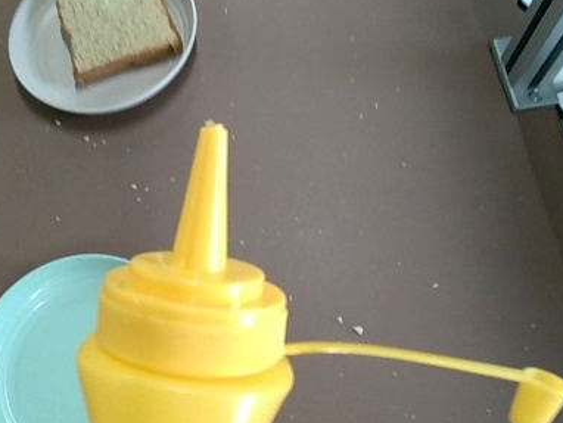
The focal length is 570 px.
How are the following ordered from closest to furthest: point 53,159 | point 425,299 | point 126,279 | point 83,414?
1. point 126,279
2. point 83,414
3. point 425,299
4. point 53,159

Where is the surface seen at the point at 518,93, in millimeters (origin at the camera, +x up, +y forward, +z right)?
(109, 571, 219)

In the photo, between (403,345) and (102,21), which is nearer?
(403,345)

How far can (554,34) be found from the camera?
503 millimetres

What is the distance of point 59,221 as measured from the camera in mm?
530

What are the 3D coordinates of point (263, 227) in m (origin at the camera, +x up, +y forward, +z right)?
(-0.015, 0.527, -0.018)

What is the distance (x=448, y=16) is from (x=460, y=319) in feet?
1.029

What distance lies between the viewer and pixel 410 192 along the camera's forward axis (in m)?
0.541

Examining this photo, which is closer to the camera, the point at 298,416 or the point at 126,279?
the point at 126,279

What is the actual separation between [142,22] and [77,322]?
1.013 ft

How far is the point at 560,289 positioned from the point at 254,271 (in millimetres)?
462

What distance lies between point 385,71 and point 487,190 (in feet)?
0.508

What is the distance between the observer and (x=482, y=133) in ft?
1.852

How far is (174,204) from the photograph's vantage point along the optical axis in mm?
537

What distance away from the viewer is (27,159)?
0.557m

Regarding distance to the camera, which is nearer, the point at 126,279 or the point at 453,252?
the point at 126,279

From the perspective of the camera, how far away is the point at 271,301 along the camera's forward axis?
0.110 m

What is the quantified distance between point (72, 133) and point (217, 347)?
52.0cm

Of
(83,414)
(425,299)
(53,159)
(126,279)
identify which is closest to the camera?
(126,279)

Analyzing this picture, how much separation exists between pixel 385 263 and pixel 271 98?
0.200 meters

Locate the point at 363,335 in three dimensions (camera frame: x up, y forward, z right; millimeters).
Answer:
(-106, 488, 69)

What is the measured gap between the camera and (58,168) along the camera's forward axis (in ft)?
1.814

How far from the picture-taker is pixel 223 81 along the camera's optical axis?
59.0 centimetres
